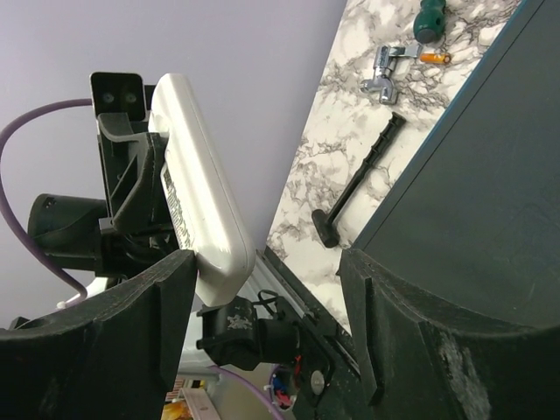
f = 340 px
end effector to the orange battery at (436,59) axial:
0.309 metres
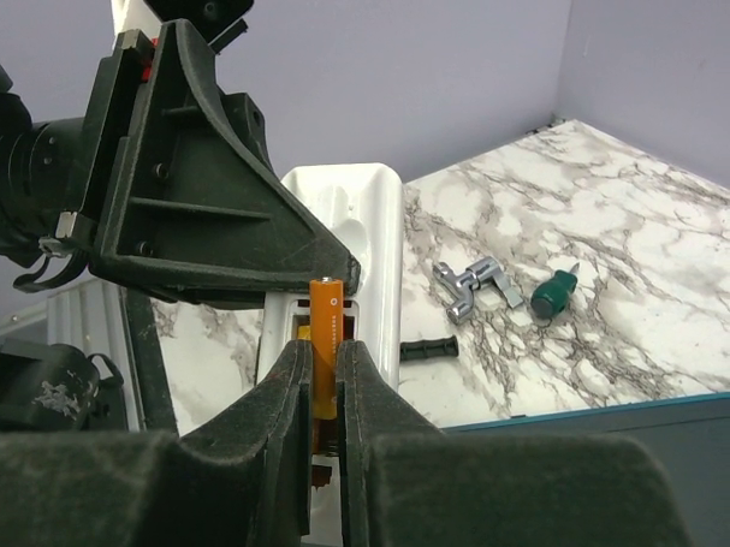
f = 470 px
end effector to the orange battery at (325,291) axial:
0.008 metres
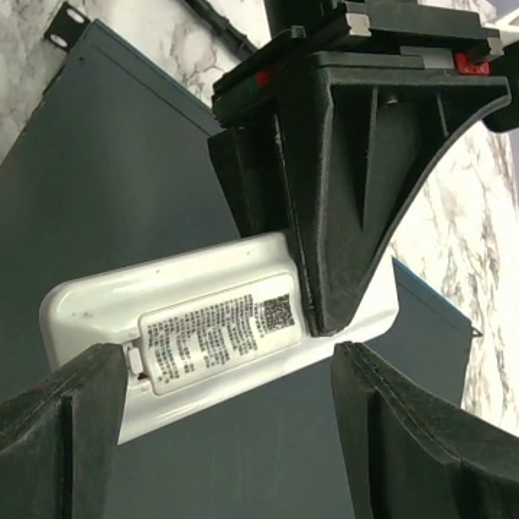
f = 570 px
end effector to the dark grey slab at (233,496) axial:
0.047 metres
